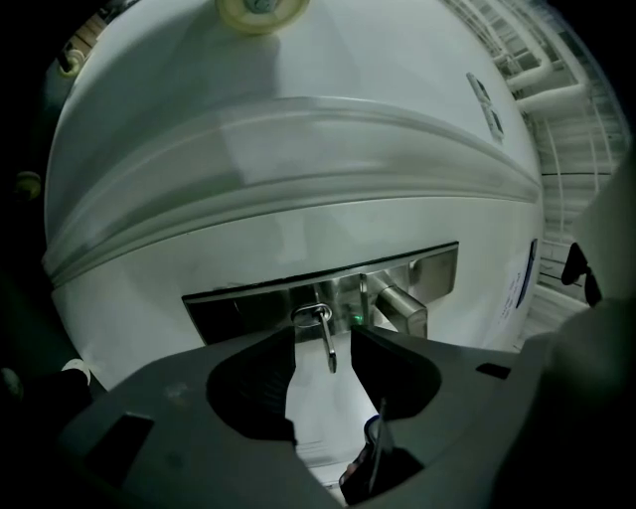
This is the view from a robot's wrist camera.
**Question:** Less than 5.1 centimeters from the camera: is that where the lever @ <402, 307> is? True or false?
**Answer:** False.

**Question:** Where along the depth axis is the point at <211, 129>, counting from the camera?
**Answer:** ~9.7 centimeters.

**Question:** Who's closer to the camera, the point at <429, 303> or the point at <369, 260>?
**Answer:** The point at <369, 260>.

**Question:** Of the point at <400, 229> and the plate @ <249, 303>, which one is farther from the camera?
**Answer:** The point at <400, 229>.

